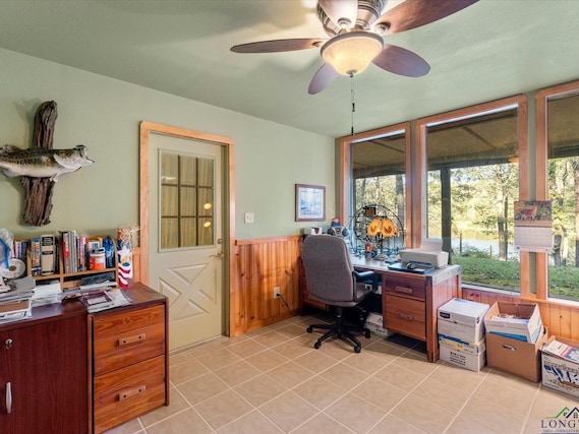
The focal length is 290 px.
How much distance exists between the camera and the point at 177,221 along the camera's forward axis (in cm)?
272

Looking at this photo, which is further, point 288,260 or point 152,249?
point 288,260

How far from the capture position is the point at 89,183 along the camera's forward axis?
2.18 m

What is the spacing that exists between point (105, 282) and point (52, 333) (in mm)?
531

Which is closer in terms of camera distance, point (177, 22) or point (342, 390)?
point (177, 22)

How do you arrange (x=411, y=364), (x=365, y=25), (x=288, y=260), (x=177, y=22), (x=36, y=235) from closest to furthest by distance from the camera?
(x=365, y=25) < (x=177, y=22) < (x=36, y=235) < (x=411, y=364) < (x=288, y=260)

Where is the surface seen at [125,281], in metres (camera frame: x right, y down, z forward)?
(-1.21, 0.47, 2.14)

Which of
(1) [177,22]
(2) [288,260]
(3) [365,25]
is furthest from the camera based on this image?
(2) [288,260]

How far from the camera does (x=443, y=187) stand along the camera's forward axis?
3223 millimetres

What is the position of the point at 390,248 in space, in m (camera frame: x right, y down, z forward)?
(1.22, 0.38, 3.58)

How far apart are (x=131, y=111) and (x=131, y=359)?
187 centimetres

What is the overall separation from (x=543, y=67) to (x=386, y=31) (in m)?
1.61

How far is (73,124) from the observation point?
83.1 inches

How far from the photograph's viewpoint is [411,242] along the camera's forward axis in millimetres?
3382

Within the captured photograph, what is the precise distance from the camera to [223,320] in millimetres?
3048

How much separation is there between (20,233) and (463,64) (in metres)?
3.28

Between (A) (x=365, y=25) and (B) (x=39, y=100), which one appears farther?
(B) (x=39, y=100)

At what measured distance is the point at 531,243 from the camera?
2.63m

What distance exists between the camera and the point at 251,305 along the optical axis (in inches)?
125

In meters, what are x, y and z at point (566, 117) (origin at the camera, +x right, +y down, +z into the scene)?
(2.35, -0.85, 2.53)

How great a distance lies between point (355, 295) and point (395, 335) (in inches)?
30.8

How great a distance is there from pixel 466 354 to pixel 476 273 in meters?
0.92

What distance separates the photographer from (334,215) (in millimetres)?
4175
